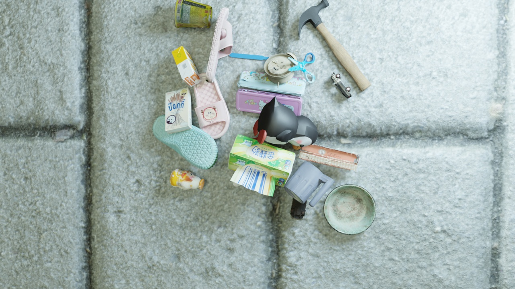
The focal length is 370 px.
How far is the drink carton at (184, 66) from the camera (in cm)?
118.5
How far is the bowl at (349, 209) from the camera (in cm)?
115.2
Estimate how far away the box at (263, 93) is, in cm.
117.0
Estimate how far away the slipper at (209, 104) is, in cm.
120.1
